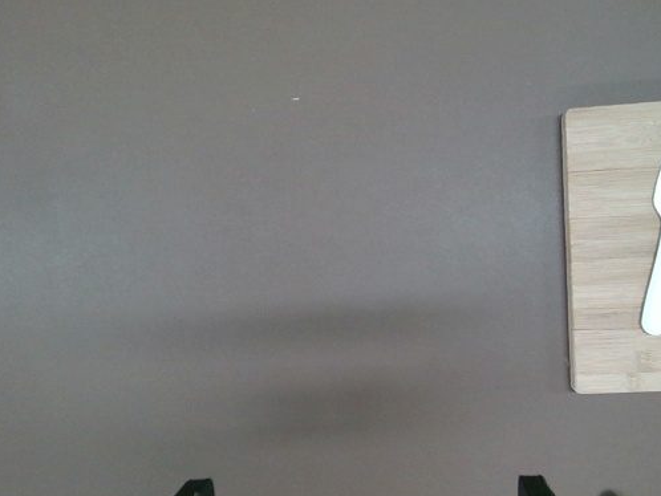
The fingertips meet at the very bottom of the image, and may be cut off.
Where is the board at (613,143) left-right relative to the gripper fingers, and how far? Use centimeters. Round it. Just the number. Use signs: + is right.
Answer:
19
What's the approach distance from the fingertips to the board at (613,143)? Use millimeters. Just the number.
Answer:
272
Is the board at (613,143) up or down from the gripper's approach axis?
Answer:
up
